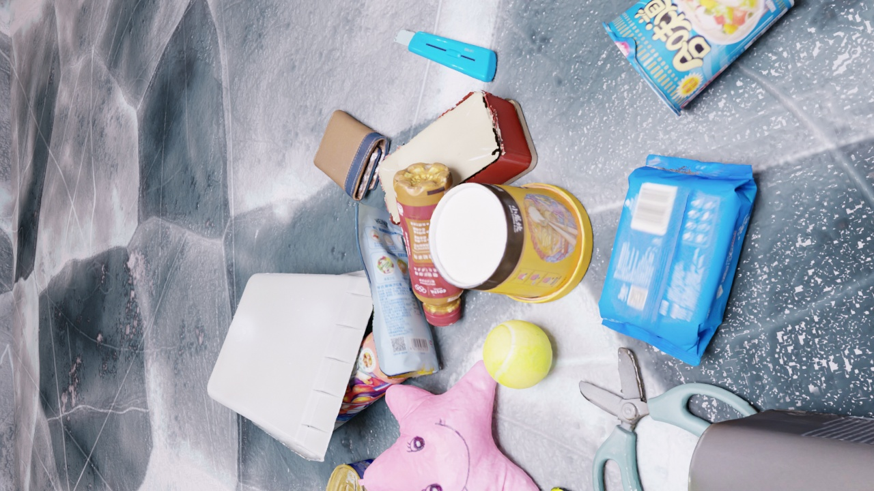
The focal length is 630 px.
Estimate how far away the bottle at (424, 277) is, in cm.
64.0
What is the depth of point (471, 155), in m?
0.63
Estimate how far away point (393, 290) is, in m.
0.67
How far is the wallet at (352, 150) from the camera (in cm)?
82.3
